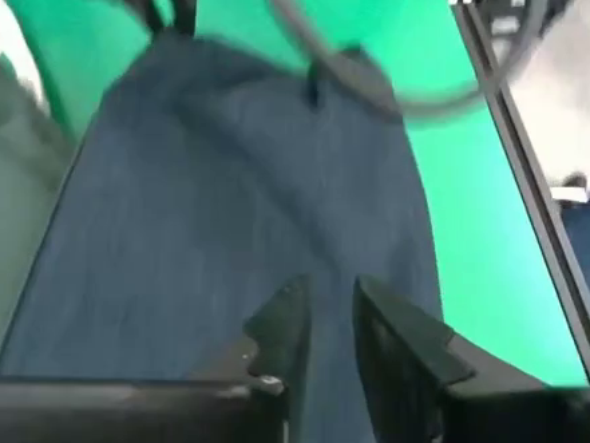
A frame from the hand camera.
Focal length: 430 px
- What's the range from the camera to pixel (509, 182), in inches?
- 11.5 inches
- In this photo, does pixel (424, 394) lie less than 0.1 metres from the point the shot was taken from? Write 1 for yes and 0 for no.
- 1
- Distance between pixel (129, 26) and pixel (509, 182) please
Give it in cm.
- 28.9 centimetres
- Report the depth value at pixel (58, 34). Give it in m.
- 0.304 metres
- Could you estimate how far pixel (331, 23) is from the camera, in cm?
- 32.3 centimetres
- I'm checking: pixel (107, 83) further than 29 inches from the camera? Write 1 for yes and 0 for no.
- 0
